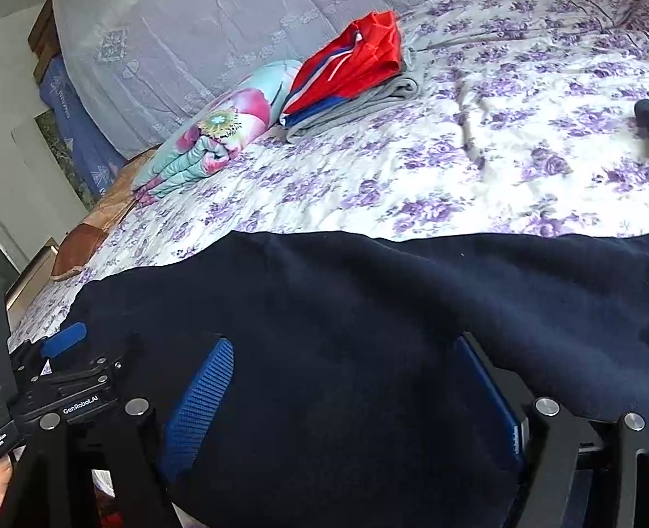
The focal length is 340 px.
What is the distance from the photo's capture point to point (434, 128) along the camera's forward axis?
0.33 m

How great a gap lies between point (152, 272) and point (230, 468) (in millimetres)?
294

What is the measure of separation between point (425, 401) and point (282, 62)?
93.0 cm

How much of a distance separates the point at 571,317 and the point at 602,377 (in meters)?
0.03

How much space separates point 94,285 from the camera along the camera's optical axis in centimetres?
39.5

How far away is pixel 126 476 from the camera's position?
0.166 ft

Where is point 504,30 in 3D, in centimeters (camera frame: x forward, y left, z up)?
(45.5, -33.7, 44.2)

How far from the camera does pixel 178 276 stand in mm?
343

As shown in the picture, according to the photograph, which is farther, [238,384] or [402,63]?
[402,63]

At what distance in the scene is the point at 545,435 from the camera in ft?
0.19

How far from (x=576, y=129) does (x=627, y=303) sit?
0.21 meters

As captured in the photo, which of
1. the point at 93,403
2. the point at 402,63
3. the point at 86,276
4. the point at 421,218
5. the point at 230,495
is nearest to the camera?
the point at 230,495

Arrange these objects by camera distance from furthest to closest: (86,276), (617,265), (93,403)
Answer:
(86,276) > (93,403) > (617,265)

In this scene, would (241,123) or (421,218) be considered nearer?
(421,218)

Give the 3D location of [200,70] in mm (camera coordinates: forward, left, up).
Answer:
(904, 409, 614)

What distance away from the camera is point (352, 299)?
0.603ft

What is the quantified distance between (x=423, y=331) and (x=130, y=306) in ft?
1.09

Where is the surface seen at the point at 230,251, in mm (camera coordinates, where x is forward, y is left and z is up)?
(311, 89, 11)

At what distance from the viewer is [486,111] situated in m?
0.31

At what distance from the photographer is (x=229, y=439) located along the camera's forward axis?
158mm

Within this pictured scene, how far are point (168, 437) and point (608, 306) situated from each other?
0.16m

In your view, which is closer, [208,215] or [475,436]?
[475,436]

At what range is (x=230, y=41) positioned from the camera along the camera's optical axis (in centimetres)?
81.8
